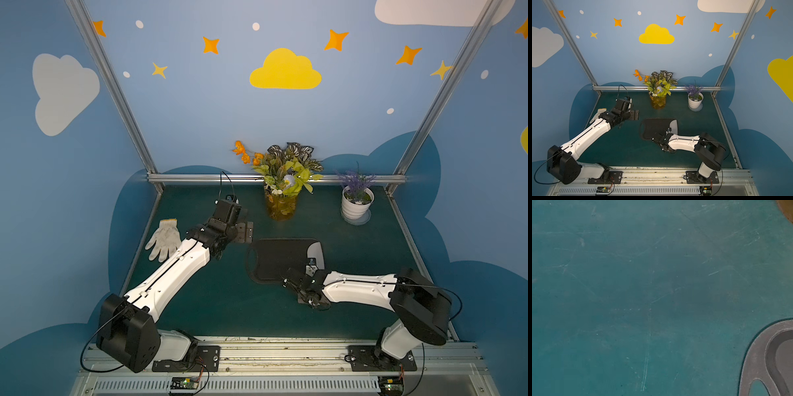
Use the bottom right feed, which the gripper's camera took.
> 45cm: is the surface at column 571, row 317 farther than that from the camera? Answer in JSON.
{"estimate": false}
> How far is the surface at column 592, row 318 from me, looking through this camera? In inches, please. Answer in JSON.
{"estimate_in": 12.3}
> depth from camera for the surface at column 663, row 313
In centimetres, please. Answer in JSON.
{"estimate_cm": 29.9}
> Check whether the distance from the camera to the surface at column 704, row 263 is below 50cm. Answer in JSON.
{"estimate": true}
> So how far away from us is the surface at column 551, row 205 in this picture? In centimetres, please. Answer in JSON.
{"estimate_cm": 35.7}
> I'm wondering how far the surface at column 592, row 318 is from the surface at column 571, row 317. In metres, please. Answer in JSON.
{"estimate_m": 0.022}
